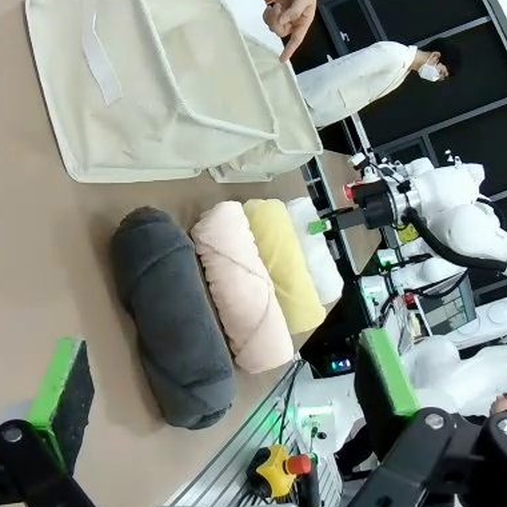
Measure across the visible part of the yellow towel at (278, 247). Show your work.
Actual size ≈ 21.3 cm
Opposite edges: (261, 200), (309, 329)
Size in the image = √((309 - 261)² + (329 - 200)²) = 138 px
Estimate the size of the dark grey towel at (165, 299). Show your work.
Actual size ≈ 21.2 cm
Opposite edges: (136, 211), (208, 424)
Size in the image = √((208 - 136)² + (424 - 211)²) = 225 px
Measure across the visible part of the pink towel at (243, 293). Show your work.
Actual size ≈ 21.1 cm
Opposite edges: (213, 206), (269, 369)
Size in the image = √((269 - 213)² + (369 - 206)²) = 172 px
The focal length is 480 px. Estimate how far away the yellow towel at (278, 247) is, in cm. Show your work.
Distance from the camera = focal length · actual size / size in the image = 480 · 21.3 / 138 = 74.1 cm
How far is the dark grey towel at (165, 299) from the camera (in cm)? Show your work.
Distance from the camera = focal length · actual size / size in the image = 480 · 21.2 / 225 = 45.2 cm
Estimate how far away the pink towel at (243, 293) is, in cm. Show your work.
Distance from the camera = focal length · actual size / size in the image = 480 · 21.1 / 172 = 58.9 cm
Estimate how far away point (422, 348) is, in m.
1.01
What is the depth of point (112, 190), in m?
0.50
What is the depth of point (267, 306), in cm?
58.1
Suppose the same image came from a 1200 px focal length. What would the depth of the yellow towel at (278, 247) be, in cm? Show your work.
Distance from the camera = focal length · actual size / size in the image = 1200 · 21.3 / 138 = 185.2 cm
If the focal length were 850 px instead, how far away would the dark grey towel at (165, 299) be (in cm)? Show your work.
Distance from the camera = focal length · actual size / size in the image = 850 · 21.2 / 225 = 80.1 cm
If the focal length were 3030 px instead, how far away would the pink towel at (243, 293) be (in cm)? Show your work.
Distance from the camera = focal length · actual size / size in the image = 3030 · 21.1 / 172 = 371.7 cm
